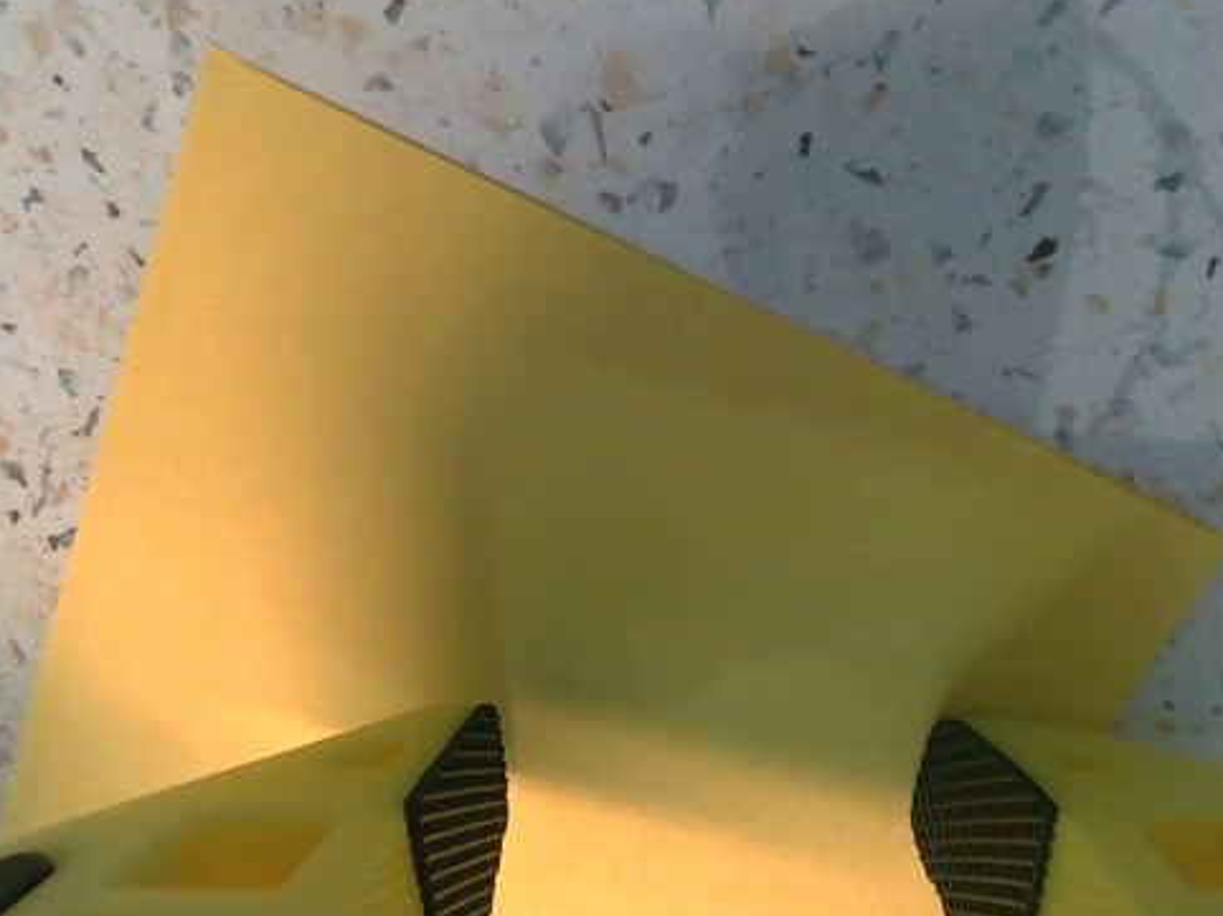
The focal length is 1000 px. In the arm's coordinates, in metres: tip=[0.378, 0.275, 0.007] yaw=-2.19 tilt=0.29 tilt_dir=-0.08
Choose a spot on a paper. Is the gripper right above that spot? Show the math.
Paper: at (579, 503)
Where the gripper would land: (727, 751)
Gap right in the image ≈ -0.014 m
Gap up in the image ≈ 0.025 m
Image right, in the arm's axes = (cos(yaw), sin(yaw)) = (cos(-2.19), sin(-2.19)) = (-0.580, -0.814)
Image up, in the arm's axes = (-sin(yaw), cos(yaw)) = (0.814, -0.580)
Move = gap right * image right + gap up * image up = -0.014 * (-0.580, -0.814) + 0.025 * (0.814, -0.580) = (0.028, -0.003) m
Goal = tip + move = (0.378, 0.275) + (0.028, -0.003) = (0.406, 0.272) m
Distance to move = sqrt(0.028^2 + (-0.003)^2) = 0.028 m
Lined up (within 0.02 m)? 0.028 >= 0.02, so no
